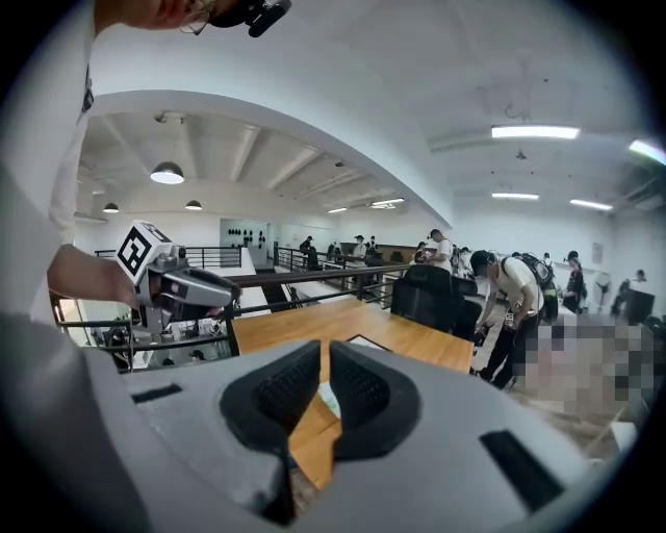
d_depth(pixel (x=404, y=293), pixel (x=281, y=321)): 0.23 metres
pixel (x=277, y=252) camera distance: 6.28 metres
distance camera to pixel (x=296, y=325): 0.86 metres
